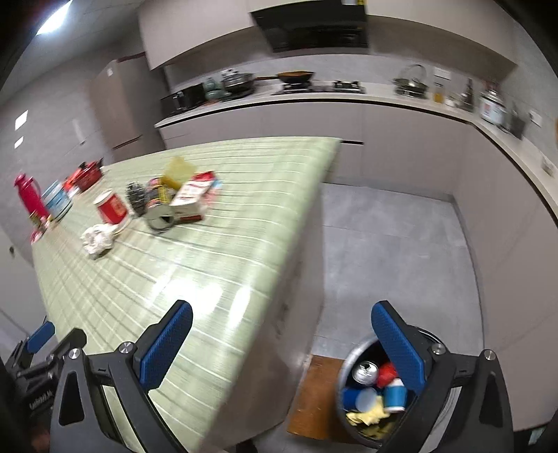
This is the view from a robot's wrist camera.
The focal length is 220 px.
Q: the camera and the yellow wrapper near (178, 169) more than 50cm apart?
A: no
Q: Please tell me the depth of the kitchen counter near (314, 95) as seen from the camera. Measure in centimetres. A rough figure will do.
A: 126cm, roughly.
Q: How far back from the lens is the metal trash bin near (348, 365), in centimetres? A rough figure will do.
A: I'd estimate 31cm.
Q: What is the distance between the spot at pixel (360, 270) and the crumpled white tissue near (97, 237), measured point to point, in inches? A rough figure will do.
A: Approximately 48in.
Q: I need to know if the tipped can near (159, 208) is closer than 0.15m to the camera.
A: no
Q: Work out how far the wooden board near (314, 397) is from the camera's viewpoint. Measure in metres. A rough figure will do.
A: Approximately 0.45m.
